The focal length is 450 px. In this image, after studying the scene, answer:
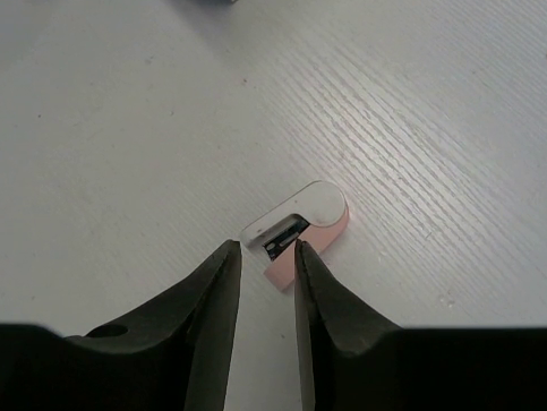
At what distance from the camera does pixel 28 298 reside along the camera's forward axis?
1.015 ft

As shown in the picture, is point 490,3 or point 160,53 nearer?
point 490,3

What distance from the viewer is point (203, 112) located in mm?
295

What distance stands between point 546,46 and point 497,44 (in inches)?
1.09

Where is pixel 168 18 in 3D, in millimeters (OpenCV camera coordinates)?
(-72, -129, 305)

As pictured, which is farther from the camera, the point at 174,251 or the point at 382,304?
the point at 174,251

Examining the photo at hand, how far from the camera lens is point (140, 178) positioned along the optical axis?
0.30m

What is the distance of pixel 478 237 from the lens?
0.26 meters

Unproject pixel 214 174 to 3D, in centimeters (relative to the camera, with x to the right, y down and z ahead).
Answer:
(-3.8, -2.0, 29.0)

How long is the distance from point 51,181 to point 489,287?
0.29 m

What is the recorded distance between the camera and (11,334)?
3.4 cm

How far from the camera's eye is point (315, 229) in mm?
250

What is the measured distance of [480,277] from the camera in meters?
0.25

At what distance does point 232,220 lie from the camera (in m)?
0.29

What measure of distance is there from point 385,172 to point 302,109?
66 mm

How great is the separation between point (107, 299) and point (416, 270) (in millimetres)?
201

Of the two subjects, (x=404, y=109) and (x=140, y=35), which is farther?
(x=140, y=35)

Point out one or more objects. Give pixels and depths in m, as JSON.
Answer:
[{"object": "eraser", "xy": [302, 228], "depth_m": 0.255}]
